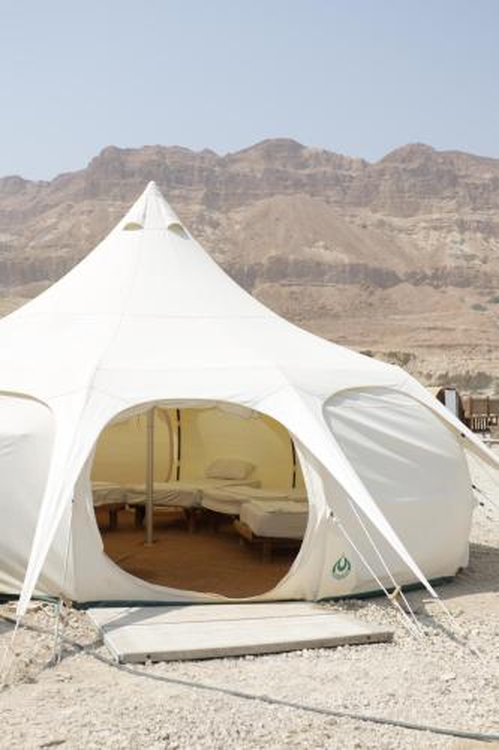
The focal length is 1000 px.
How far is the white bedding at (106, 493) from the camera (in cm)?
1053.1
